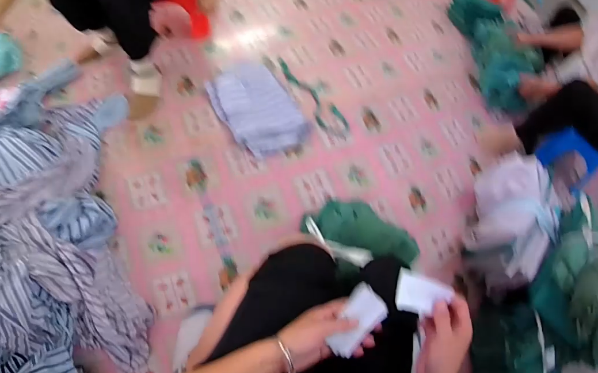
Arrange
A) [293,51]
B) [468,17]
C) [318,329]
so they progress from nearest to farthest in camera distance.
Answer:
[318,329] → [293,51] → [468,17]

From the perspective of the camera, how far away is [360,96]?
3.901 feet

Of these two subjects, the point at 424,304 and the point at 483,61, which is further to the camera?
the point at 483,61

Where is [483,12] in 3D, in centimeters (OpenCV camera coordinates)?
(93.6, -76.4, 137.1)

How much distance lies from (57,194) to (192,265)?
1.266 ft

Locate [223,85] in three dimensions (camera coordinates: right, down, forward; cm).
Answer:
(-23.8, -32.8, 109.4)

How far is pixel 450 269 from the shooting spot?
989 mm

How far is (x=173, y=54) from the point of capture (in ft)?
3.82

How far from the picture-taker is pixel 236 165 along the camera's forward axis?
100.1cm

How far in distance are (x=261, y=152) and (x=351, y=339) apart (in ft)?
2.18

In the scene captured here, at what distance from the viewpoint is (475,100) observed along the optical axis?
1296mm

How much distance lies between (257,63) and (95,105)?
580 mm

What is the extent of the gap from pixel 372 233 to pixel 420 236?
0.36m

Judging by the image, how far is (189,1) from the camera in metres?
1.02

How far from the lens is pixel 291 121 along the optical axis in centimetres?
107.3

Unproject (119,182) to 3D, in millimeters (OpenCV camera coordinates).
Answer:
(-506, -3, 914)

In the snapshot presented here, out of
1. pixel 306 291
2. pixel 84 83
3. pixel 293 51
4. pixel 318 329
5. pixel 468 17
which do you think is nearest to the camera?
pixel 318 329

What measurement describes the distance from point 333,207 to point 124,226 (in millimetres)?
551

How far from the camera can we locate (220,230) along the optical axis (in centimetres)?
90.7

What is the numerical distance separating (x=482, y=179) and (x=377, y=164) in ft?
1.25

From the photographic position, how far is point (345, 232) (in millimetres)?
722

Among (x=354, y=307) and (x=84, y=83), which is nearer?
(x=354, y=307)

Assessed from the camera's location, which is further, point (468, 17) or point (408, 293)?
point (468, 17)
